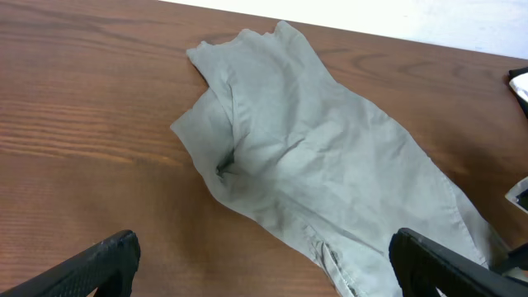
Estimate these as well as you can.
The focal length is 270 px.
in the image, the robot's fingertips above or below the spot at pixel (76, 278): Above.
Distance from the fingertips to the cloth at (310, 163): 28.8 centimetres.
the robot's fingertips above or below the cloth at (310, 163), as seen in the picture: Below.
